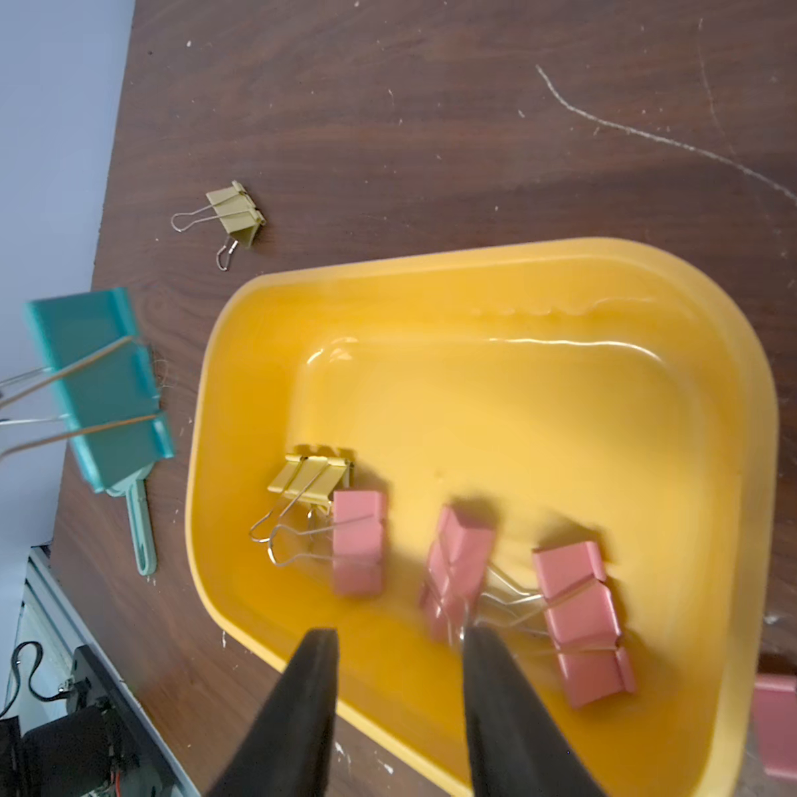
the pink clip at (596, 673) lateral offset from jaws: Right: 3.2 in
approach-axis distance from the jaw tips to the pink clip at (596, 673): 1.8 in
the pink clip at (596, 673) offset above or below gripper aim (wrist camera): Down: 2.8 in
